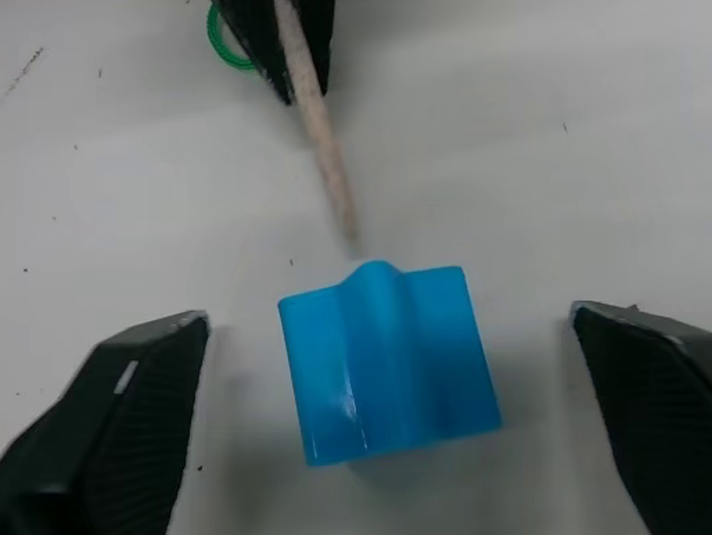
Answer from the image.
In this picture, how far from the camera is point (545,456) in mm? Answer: 95 mm
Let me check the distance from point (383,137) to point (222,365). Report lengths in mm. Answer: 58 mm
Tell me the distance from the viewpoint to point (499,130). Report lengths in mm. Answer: 120 mm
